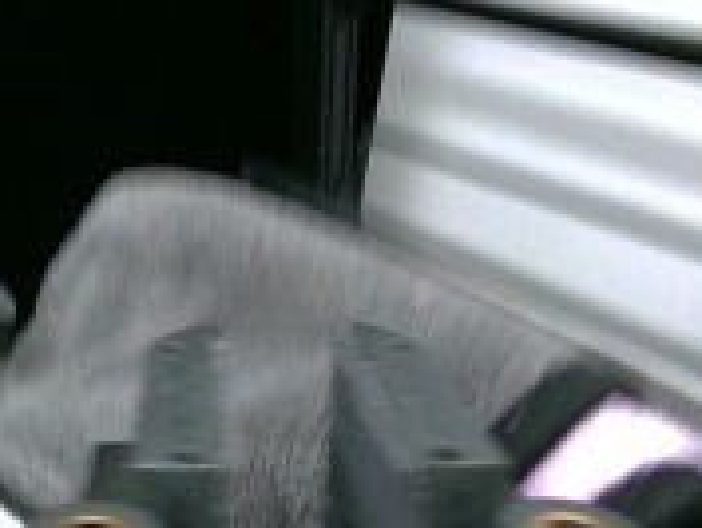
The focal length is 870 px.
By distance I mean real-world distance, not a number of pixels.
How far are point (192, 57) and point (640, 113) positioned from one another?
0.739 metres

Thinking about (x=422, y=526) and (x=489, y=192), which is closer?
(x=422, y=526)

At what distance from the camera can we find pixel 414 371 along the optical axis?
0.317ft

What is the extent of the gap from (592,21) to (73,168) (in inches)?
32.44

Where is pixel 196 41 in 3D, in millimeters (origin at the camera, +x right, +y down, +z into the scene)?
(-275, -388, 1521)

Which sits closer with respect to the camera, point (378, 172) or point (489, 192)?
point (489, 192)

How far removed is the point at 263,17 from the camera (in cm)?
159.9

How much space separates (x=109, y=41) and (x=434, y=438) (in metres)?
1.433

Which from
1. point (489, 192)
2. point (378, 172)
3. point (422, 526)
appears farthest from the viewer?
point (378, 172)

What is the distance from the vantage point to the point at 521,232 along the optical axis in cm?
168.5

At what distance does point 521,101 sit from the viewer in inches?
63.50

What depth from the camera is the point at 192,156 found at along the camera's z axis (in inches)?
63.43

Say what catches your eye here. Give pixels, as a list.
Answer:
- grey cloth [235,287]

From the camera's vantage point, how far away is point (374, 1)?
1.418 meters

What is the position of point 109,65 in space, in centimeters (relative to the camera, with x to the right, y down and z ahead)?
(-40.4, -33.0, 141.8)

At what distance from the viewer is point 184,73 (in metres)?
1.527

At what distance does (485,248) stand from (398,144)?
28.2 centimetres

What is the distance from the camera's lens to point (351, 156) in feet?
5.172
